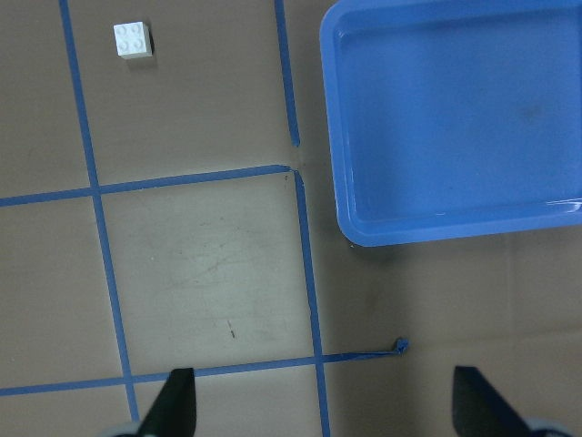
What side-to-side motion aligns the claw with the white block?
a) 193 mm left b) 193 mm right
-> a
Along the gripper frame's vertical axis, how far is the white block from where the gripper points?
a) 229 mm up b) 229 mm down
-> a
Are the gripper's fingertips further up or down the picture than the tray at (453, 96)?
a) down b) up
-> a
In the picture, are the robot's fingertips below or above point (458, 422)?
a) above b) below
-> a
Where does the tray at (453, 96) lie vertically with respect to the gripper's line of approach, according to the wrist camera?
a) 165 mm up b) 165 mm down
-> a
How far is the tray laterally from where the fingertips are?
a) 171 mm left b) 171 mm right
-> b
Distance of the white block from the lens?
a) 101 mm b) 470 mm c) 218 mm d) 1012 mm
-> b
